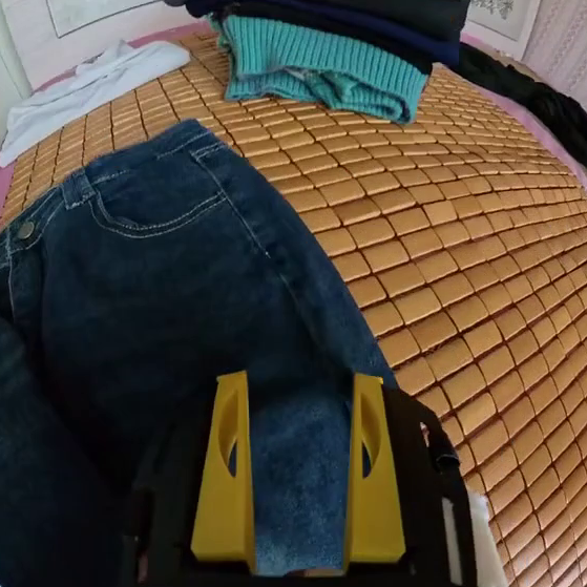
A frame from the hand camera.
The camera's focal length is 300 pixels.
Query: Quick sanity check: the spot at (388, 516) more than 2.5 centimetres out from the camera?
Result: yes
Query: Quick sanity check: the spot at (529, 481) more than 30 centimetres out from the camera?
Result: no
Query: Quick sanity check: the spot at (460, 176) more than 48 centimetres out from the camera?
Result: no
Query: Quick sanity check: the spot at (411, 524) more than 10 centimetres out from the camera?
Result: no
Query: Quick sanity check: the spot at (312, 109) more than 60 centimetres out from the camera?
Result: no
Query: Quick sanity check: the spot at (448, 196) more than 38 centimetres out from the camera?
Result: no
